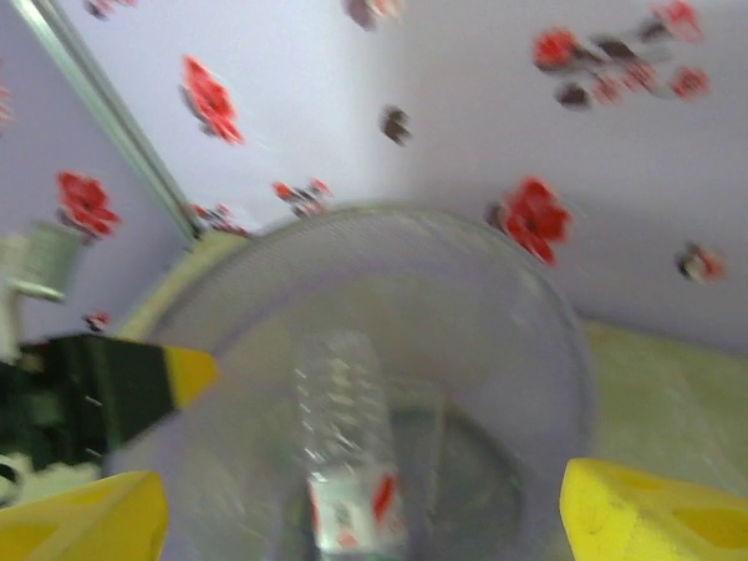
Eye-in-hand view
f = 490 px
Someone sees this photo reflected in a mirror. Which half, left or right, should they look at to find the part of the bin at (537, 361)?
left
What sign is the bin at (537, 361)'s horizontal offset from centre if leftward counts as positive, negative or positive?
negative
